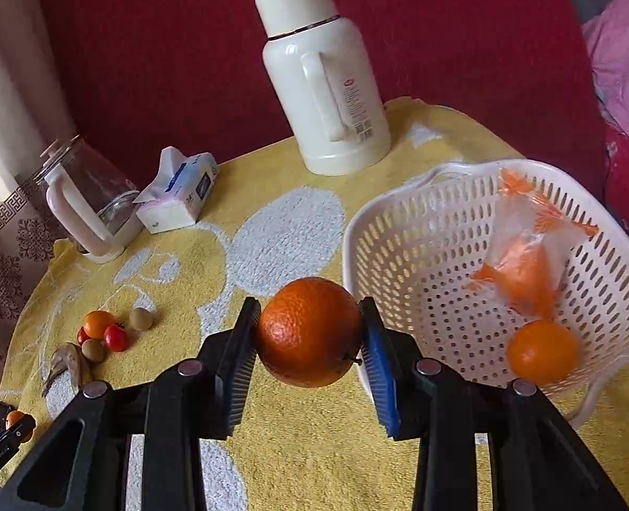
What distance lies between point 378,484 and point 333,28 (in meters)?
0.40

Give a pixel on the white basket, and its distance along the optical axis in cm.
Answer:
[415, 249], 23.2 cm

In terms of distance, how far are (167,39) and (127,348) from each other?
0.88 meters

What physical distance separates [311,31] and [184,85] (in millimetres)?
699

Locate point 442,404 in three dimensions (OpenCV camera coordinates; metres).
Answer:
(0.029, 0.035, 0.066)

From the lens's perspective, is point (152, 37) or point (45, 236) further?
point (152, 37)

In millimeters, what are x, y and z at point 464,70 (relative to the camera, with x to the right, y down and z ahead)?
(420, -498, 719)

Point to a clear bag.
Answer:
(527,249)

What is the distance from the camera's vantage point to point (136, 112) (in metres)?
0.85

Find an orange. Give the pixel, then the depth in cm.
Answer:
(310,332), 9.9 cm

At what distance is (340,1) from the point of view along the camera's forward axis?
663mm

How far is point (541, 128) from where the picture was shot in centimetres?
75.6

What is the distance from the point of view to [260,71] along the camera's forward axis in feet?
2.55

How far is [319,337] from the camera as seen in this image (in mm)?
98

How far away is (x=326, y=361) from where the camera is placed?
10.0cm

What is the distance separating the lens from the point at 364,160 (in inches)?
14.92

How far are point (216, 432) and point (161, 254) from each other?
0.38 metres

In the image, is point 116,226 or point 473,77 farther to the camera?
point 473,77

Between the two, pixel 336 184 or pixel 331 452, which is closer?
pixel 331 452

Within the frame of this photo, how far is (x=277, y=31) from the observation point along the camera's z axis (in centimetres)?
29.5
